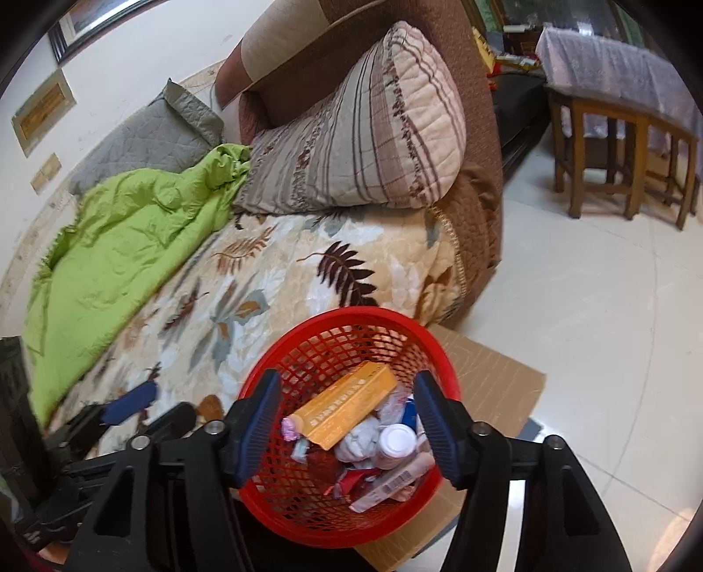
Question: which one closer to camera, the surface at 270,318 or the surface at 214,161?
Answer: the surface at 270,318

Question: Which of the two, the surface at 294,272 or the surface at 388,518, is further from the camera?
Answer: the surface at 294,272

Question: How far does the surface at 387,367 lie from the point of view of this shot?
Answer: 0.26 m

Question: Estimate the distance that separates the surface at 382,175 and the surface at 388,518.
Answer: 0.34 m

Question: distance from the surface at 387,367 to the surface at 214,161?
Answer: 0.66 m

Question: Please report the distance between the lens and the surface at 458,121.
Answer: 0.29 m

Question: How far away does the surface at 382,175 sit from the point where this was shot?
Answer: 0.31 m

Question: What is the Euclidean distance between the surface at 270,318 and the surface at 294,272?
Answer: 0.07 m

